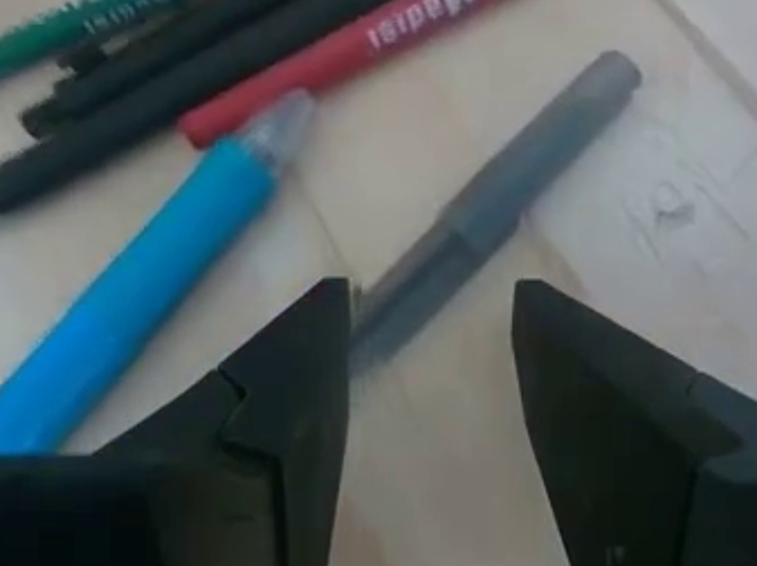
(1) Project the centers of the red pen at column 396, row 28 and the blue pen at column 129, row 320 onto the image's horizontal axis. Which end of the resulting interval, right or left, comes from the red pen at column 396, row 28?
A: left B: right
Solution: B
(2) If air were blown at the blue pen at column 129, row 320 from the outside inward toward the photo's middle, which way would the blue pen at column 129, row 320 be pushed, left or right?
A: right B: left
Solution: A
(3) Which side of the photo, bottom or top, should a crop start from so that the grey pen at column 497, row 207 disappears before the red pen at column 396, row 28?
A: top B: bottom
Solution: B
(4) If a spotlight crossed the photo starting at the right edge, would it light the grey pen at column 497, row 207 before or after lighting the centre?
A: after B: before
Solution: B
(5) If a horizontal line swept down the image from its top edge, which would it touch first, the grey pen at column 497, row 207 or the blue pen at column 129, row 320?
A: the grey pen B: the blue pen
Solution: A
